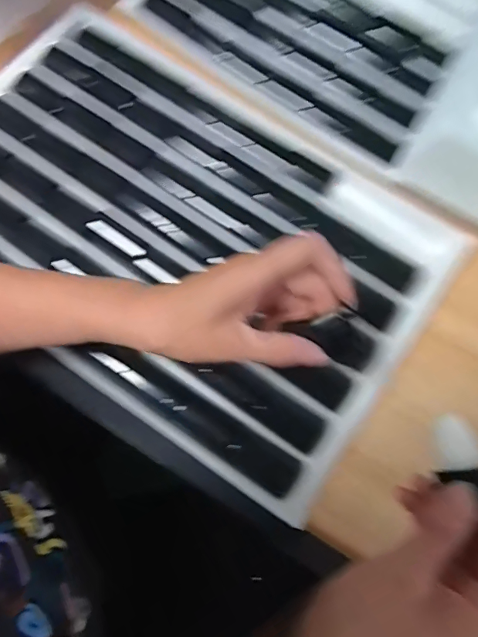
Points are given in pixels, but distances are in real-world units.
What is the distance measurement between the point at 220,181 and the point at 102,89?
6.44 inches

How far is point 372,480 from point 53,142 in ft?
1.50

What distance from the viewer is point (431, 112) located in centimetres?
46.4

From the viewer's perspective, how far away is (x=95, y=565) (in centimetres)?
44.2

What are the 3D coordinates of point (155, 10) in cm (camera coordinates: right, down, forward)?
(-9.9, -35.3, 50.5)

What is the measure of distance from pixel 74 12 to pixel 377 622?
620 mm

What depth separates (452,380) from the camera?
1.487ft

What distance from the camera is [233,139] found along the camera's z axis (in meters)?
0.47

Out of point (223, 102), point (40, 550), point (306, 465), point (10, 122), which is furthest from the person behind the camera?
point (223, 102)

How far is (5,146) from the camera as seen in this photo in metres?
0.43

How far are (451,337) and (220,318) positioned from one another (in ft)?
0.97

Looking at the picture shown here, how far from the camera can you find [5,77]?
450mm

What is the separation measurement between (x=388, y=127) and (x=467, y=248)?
14.9 cm

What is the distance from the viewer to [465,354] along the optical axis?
0.46 meters

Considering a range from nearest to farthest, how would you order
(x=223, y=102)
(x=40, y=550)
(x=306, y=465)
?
1. (x=40, y=550)
2. (x=306, y=465)
3. (x=223, y=102)

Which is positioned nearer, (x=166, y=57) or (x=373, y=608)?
(x=373, y=608)

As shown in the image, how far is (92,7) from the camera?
19.50 inches

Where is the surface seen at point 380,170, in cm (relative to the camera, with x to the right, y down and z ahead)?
(14.0, -14.9, 46.4)

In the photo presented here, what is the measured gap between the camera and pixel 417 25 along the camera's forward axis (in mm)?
536

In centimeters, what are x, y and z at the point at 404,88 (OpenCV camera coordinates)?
(17.8, -25.1, 50.7)

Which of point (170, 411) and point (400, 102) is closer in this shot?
point (170, 411)

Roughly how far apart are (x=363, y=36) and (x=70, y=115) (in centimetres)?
34.7

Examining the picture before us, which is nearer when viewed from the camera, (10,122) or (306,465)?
(306,465)
